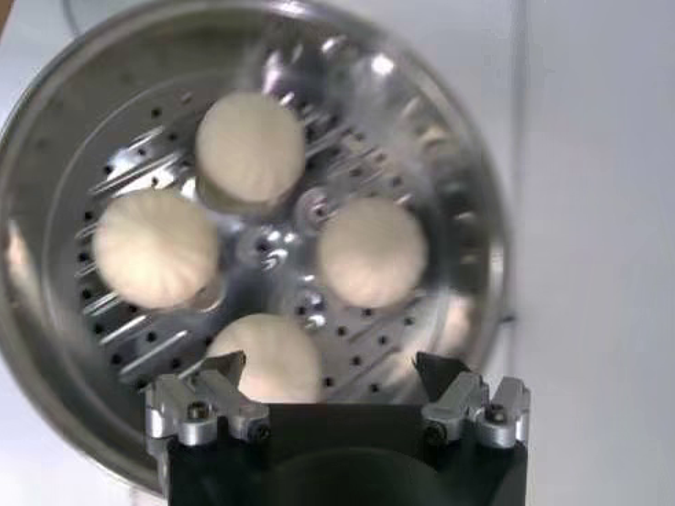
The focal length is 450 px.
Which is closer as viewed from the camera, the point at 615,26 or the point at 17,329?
the point at 17,329

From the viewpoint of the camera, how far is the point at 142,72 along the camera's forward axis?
30.0 cm

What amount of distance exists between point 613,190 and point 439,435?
1.878 feet

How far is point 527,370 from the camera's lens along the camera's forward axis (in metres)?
0.51

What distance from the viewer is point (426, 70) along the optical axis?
0.992ft

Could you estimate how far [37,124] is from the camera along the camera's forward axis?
23.7cm

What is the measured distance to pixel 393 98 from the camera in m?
0.33

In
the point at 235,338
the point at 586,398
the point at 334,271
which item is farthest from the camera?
the point at 586,398

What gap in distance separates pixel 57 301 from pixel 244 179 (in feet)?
0.47

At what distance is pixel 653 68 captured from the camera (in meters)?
0.67

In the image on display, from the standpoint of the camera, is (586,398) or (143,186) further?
(586,398)

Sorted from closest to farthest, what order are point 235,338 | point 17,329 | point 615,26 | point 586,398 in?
point 17,329 → point 235,338 → point 586,398 → point 615,26

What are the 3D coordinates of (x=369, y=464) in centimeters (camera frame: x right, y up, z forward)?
(0.9, -6.2, 13.2)

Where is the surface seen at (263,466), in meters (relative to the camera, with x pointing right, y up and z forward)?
(-0.022, -0.063, 0.131)

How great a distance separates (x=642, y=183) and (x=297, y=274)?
1.742 feet

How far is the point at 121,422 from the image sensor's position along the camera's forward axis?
267 millimetres

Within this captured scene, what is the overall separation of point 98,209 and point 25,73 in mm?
266

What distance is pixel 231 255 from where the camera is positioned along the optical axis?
31.6 centimetres

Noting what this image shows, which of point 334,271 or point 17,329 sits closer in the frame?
point 17,329

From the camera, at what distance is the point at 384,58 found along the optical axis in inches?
11.93

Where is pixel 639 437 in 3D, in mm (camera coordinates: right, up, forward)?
(343, -210, 529)

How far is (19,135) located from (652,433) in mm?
669

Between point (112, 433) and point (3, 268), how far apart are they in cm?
10.7
